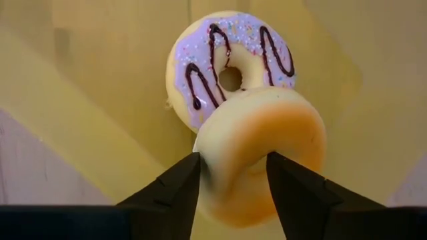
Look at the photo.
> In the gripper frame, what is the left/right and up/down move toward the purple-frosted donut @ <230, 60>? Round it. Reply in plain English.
To line the gripper up with the purple-frosted donut @ <230, 60>, it should move 0.00 metres to the left and 0.05 metres up.
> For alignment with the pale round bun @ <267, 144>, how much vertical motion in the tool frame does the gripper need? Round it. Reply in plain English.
In the tool frame, the up-or-down offset from the tool line to the pale round bun @ <267, 144> is 0.01 metres up.
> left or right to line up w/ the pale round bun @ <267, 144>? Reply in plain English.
Relative to my fingers, the pale round bun @ <267, 144> is on my right.
